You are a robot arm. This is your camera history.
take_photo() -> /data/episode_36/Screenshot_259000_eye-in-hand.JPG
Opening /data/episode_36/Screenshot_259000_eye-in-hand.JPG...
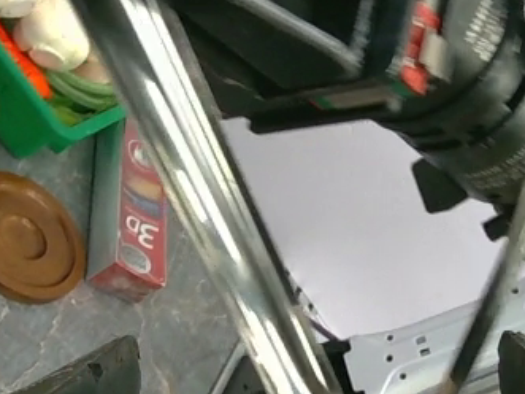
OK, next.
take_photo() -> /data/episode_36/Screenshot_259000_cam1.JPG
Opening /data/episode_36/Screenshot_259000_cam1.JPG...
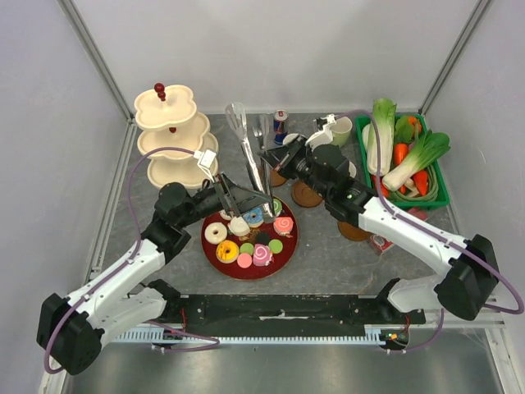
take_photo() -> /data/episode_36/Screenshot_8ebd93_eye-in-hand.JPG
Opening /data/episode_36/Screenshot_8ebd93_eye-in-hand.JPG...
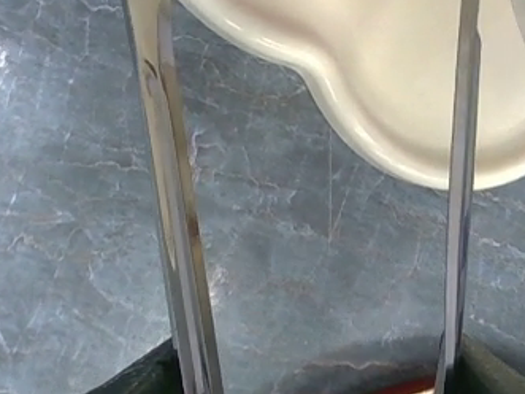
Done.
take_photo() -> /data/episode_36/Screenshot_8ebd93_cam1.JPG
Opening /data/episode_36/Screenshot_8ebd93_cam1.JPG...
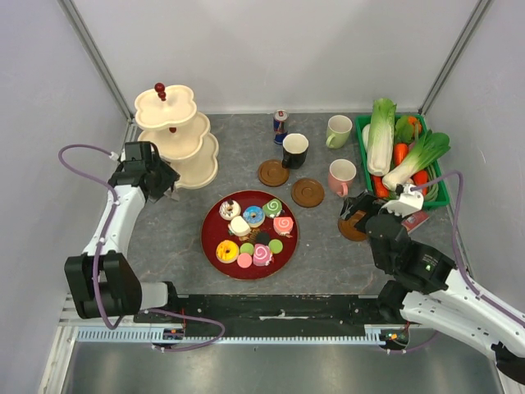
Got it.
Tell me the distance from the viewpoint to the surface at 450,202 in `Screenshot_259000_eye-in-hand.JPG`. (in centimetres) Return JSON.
{"answer_cm": 26.2}
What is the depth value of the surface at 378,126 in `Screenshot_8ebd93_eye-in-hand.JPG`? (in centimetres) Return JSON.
{"answer_cm": 26.6}
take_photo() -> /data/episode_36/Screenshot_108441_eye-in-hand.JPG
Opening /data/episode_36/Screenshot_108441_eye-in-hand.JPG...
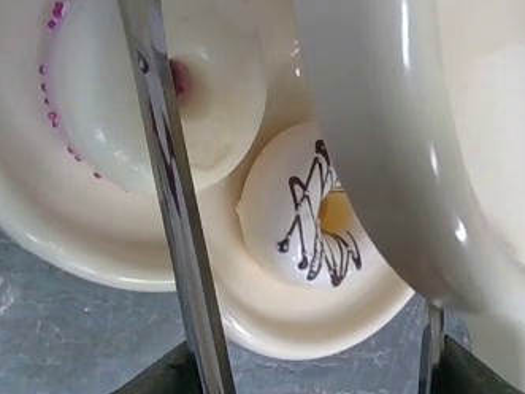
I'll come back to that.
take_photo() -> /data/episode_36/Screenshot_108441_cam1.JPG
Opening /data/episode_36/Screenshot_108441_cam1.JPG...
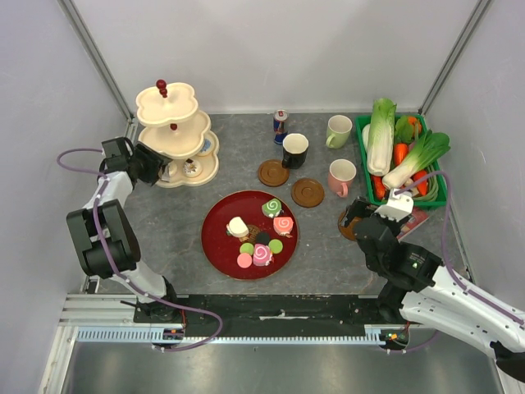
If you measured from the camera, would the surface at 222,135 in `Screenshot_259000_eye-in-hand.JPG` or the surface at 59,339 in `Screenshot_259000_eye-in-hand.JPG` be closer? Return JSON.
{"answer": "surface at 222,135 in `Screenshot_259000_eye-in-hand.JPG`"}
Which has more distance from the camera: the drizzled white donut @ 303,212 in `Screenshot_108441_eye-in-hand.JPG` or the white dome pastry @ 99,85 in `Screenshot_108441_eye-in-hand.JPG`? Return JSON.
{"answer": "drizzled white donut"}
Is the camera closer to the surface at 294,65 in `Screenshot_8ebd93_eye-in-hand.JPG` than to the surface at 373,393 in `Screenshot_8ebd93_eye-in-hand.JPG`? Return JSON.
{"answer": true}
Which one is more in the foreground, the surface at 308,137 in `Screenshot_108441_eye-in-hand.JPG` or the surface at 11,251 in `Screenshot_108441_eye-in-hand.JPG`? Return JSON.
{"answer": "surface at 11,251 in `Screenshot_108441_eye-in-hand.JPG`"}
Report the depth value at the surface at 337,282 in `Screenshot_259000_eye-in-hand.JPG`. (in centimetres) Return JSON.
{"answer_cm": 85.5}
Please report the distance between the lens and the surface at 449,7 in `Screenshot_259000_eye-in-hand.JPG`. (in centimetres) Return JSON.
{"answer_cm": 14.5}
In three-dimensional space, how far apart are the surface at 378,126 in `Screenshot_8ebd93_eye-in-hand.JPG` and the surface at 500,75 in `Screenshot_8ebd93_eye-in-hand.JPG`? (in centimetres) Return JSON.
{"answer_cm": 6.8}
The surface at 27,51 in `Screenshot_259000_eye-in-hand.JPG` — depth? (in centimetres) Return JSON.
{"answer_cm": 55.6}
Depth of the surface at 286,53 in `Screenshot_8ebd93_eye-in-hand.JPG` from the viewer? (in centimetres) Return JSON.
{"answer_cm": 25.1}
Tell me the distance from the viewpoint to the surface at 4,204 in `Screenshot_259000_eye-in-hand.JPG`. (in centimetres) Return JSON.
{"answer_cm": 49.8}
